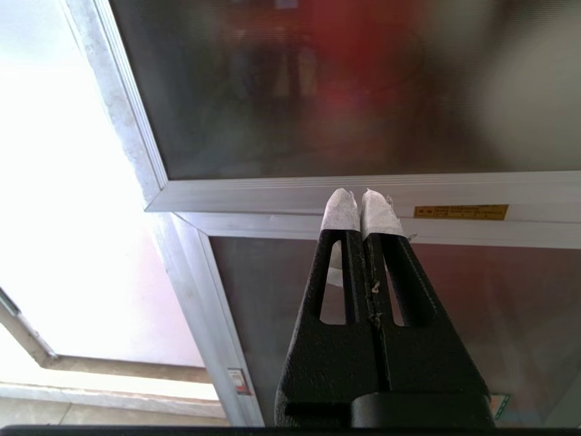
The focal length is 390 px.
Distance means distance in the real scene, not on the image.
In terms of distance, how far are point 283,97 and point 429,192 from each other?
0.162 metres

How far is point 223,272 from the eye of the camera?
1.580 ft

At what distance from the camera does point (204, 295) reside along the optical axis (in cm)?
51.4

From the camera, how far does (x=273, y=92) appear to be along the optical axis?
34.2 cm

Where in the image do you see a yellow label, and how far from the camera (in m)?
(460, 212), 0.364 m

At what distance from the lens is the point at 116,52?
1.094 ft

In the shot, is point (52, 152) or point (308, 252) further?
point (52, 152)

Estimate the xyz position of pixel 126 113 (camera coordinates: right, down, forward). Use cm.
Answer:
(-14.8, -9.5, 36.7)

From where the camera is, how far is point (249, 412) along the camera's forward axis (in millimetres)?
707

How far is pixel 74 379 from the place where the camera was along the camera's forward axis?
3.894ft

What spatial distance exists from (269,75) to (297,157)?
0.080 metres

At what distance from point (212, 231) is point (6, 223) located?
63.3cm

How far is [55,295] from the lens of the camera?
38.67 inches

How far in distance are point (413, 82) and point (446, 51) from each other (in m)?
0.034

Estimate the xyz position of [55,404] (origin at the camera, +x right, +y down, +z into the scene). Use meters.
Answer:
(-0.728, 0.580, 1.266)

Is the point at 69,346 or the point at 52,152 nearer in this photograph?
the point at 52,152

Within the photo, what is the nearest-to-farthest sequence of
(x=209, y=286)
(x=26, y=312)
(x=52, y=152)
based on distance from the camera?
(x=209, y=286)
(x=52, y=152)
(x=26, y=312)

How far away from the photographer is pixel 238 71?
0.334 m
